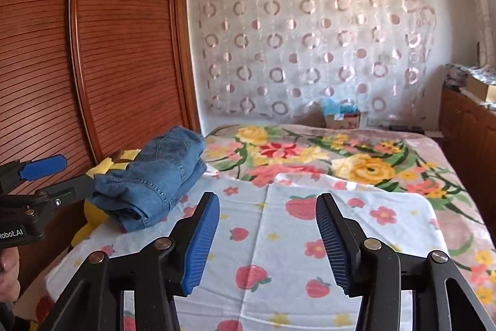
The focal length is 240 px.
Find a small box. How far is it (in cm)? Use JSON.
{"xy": [334, 121], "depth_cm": 206.7}
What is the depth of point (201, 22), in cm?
227.6
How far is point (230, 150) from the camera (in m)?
1.40
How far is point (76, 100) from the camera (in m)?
0.69
